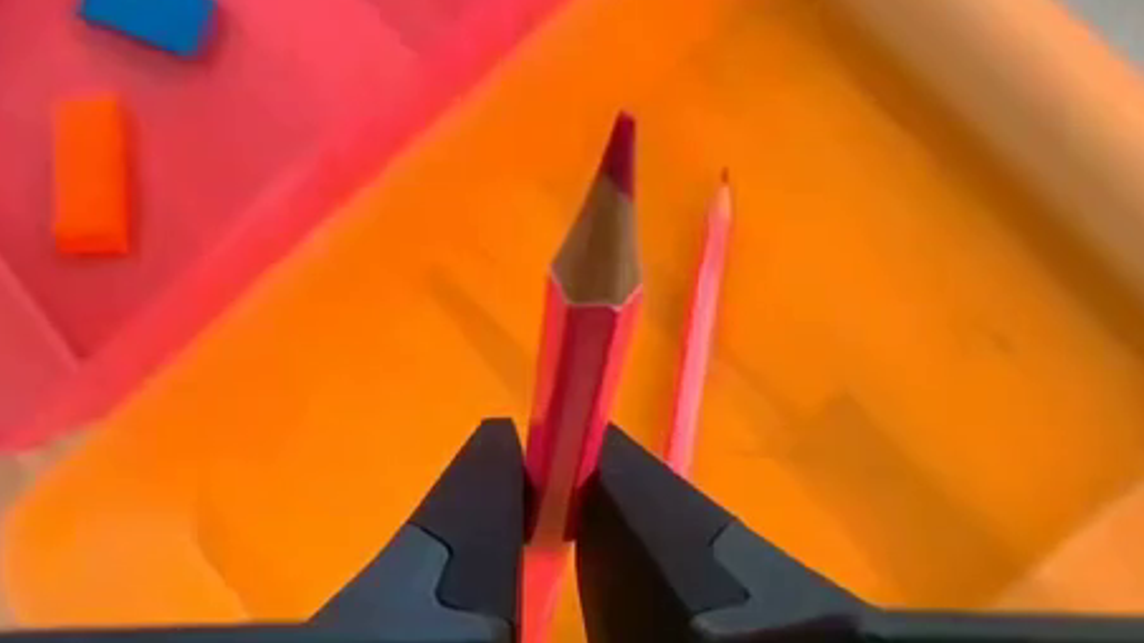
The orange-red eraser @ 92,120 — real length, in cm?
5.2 cm
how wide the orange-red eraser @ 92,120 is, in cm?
2.5 cm
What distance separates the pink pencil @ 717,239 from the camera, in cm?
23.2 cm
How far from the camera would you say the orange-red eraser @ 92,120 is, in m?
0.262 m
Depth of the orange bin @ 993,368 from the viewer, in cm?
22.0 cm
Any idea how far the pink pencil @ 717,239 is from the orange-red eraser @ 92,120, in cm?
19.8 cm
